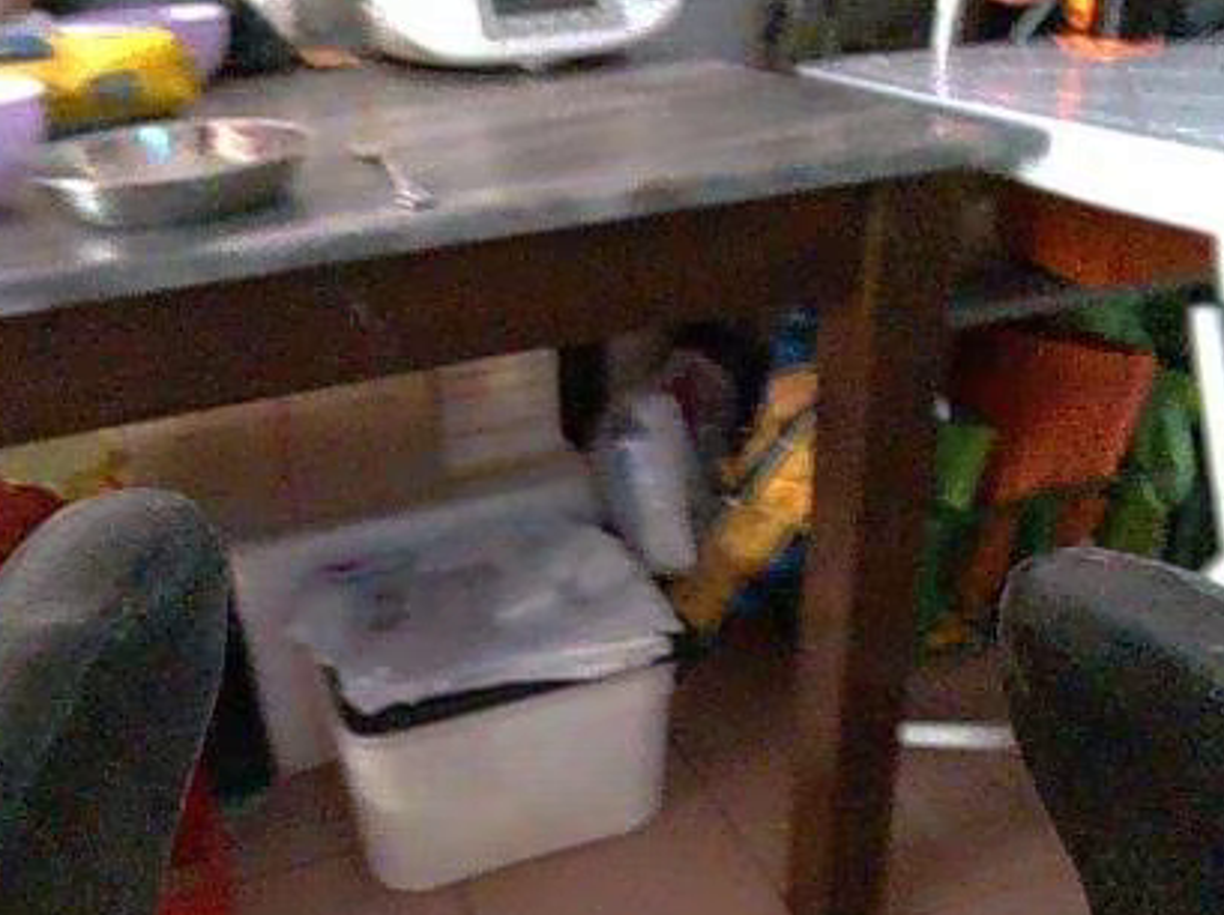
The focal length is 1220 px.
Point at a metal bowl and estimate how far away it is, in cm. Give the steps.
Position in the image: (127, 192)
Edge pixels: (37, 184), (300, 162)
Span in the image = √((300 − 37)² + (184 − 162)²) = 264 px
Actual span ≈ 13.3 cm
Depth = focal length × actual span ÷ span in the image = 1220 × 13.3 ÷ 264 = 61.5 cm
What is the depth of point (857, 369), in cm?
77.6
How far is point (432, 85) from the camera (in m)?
0.953
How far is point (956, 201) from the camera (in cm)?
72.2
